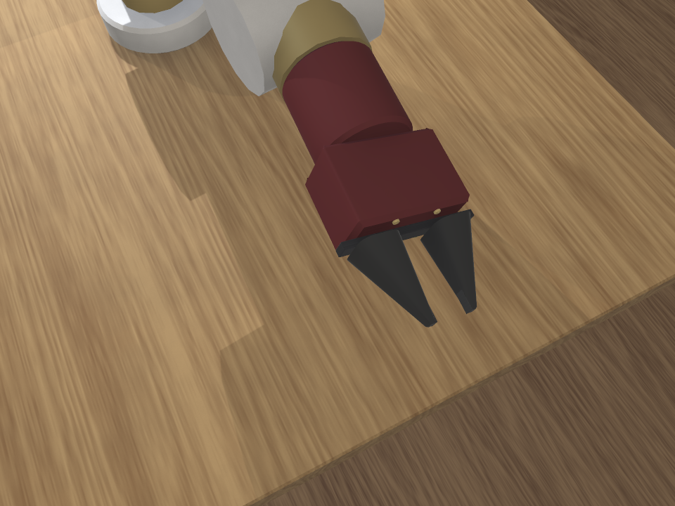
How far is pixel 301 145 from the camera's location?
0.630 m

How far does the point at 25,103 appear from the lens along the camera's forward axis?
667mm

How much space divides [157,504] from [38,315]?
200 mm

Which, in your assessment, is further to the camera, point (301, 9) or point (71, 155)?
point (71, 155)

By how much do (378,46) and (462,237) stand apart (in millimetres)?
352

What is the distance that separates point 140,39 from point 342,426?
46.4 centimetres

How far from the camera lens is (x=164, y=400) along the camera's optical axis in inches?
20.00

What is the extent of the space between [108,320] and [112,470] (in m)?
0.127

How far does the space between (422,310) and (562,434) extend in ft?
3.587

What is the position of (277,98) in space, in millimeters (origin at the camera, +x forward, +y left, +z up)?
(661, 64, 163)

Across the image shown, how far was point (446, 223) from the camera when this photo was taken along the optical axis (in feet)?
1.375

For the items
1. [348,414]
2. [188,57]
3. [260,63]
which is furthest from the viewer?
[188,57]

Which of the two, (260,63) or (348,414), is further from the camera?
(348,414)

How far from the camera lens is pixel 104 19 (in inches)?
26.83

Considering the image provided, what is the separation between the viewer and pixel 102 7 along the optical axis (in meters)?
0.685

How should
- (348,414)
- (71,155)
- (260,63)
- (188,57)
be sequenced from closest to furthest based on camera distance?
(260,63) < (348,414) < (71,155) < (188,57)

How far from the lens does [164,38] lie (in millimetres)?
676

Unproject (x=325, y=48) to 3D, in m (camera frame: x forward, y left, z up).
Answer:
(0.435, 0.009, 0.142)

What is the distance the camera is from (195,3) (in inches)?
26.92

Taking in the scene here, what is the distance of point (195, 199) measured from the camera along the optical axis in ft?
1.974

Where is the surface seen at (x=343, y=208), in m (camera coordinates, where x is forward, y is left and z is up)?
(0.402, -0.004, 0.029)

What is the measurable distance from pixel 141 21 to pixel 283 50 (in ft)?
0.990

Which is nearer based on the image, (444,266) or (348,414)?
(444,266)
